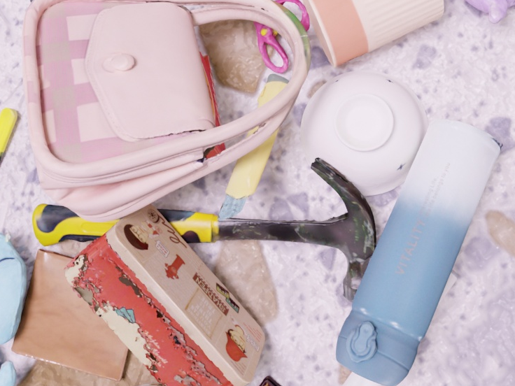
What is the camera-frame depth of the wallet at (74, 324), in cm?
61.4
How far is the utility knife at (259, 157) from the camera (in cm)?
56.3
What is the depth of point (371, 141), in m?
0.536
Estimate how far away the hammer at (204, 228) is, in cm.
58.7
